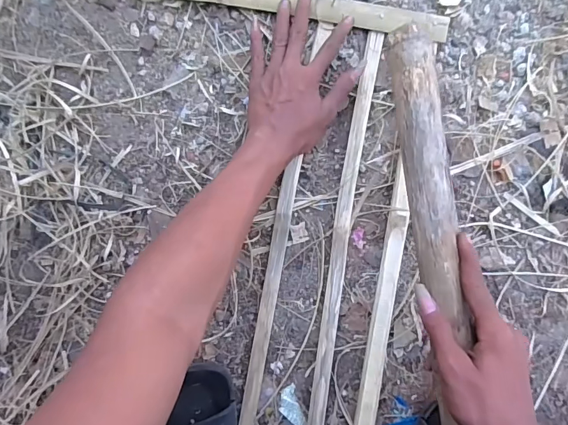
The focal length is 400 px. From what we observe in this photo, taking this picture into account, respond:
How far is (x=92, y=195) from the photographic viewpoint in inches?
18.63

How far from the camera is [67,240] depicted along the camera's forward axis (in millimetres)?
456

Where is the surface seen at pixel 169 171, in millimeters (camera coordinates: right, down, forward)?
(-138, -48, 479)

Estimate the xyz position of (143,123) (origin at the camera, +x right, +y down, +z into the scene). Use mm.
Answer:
(-168, -105, 480)

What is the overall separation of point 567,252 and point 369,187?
0.784 feet

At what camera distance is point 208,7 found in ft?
1.58

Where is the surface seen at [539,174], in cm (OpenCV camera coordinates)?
(29.8, -4.4, 46.9)

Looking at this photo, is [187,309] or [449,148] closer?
[187,309]

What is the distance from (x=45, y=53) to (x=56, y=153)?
4.75 inches

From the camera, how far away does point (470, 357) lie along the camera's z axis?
0.32 metres

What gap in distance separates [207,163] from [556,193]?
0.40 m

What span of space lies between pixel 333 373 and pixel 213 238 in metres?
0.26

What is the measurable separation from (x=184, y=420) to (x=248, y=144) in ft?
0.99

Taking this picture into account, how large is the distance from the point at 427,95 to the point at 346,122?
4.97 inches

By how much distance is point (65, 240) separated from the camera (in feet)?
1.50

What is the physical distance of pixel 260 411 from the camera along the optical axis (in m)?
0.46

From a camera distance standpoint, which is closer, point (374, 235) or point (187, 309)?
point (187, 309)

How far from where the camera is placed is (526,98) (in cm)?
46.9

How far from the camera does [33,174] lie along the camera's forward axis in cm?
45.8

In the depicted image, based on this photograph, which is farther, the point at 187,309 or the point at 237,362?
the point at 237,362

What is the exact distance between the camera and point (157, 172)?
0.48 m
